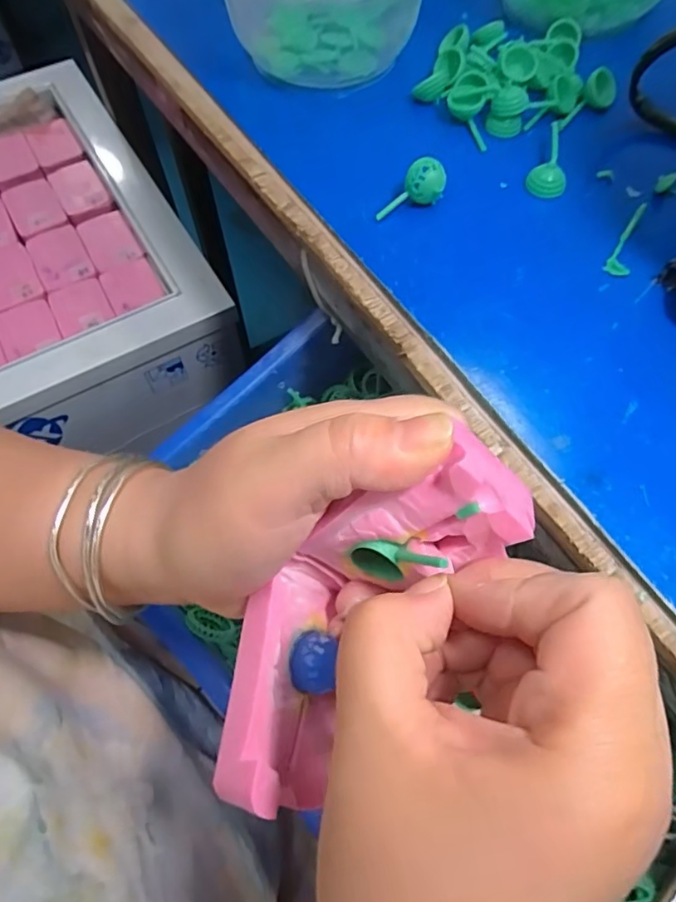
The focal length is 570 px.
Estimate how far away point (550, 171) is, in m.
0.287
